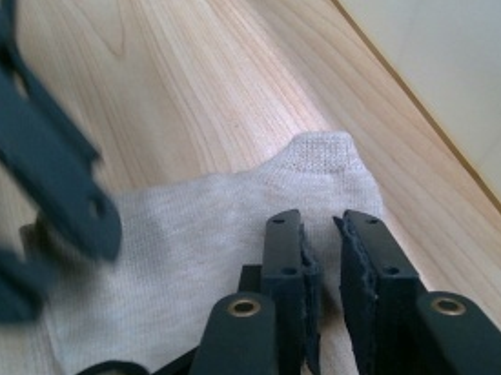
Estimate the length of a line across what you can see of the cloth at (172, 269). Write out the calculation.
Actual span ≈ 9.6 cm
Endpoints: (46, 315), (379, 196)
Apparent span = √((379 - 46)² + (315 - 196)²) = 354 px
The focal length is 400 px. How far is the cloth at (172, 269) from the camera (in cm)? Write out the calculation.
Distance from the camera = focal length × actual span / apparent span = 400 × 9.6 / 354 = 10.8 cm
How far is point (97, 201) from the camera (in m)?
0.073
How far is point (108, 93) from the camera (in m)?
0.155
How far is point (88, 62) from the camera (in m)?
0.163
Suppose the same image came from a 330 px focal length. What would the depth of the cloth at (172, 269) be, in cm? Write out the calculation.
Distance from the camera = focal length × actual span / apparent span = 330 × 9.6 / 354 = 8.9 cm
